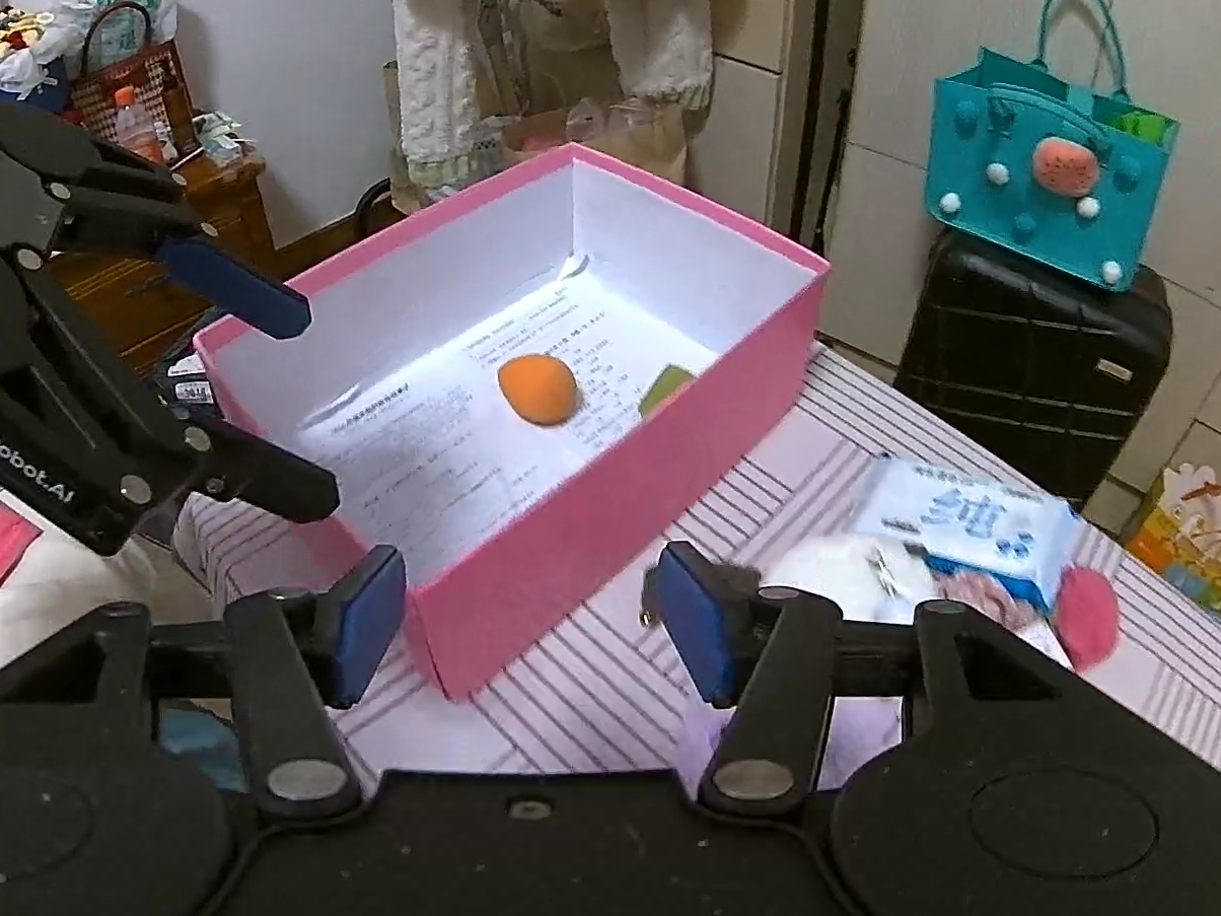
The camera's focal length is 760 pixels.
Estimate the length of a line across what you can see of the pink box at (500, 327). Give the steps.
Physical span ≈ 22.8 cm
Endpoints: (410, 219), (666, 526)
Span in the image = √((666 − 410)² + (526 − 219)²) = 400 px
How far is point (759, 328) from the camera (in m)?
0.349
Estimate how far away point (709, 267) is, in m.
0.452
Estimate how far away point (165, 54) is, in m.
1.119
